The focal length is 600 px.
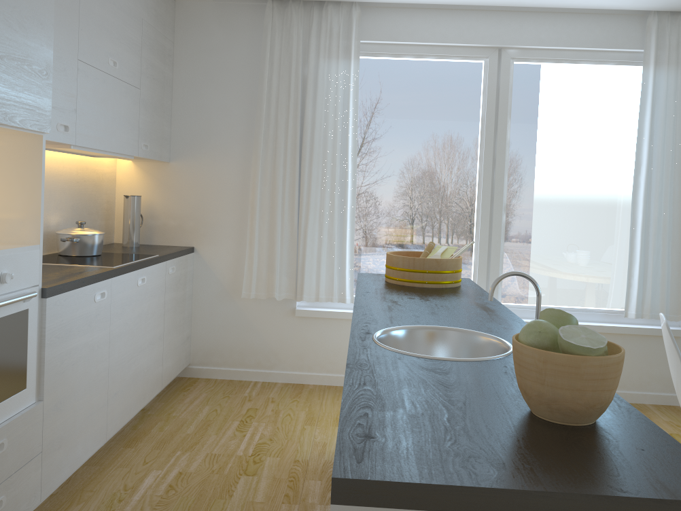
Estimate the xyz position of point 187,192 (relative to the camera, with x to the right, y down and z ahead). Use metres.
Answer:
(-1.10, -0.45, 4.31)

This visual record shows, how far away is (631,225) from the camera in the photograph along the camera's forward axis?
4.17 m

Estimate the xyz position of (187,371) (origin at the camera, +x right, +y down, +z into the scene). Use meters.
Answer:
(-1.11, 0.84, 4.43)

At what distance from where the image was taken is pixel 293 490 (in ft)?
9.29

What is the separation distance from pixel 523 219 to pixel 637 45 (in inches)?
55.7

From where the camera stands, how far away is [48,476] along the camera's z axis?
2.49m

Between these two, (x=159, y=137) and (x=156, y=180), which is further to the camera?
(x=156, y=180)

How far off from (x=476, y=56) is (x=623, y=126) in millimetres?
1159

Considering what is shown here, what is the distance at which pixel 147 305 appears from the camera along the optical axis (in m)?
3.47

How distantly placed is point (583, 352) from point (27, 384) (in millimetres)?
2054

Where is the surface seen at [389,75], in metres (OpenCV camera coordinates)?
(0.35, -1.29, 4.26)

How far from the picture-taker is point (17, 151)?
229 cm

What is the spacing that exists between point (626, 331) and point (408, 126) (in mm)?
2085

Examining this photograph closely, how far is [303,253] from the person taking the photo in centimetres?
420

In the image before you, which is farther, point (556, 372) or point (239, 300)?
point (239, 300)

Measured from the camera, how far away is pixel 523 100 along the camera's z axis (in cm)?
423

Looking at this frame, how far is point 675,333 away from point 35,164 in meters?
4.08

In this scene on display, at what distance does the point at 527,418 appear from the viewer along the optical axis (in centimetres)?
116

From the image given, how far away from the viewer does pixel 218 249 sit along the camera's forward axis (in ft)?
14.2

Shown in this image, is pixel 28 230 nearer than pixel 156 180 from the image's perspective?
Yes

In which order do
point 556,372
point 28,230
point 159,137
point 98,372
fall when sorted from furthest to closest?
point 159,137
point 98,372
point 28,230
point 556,372

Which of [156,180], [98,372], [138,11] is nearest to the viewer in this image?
[98,372]

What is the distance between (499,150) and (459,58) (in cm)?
72
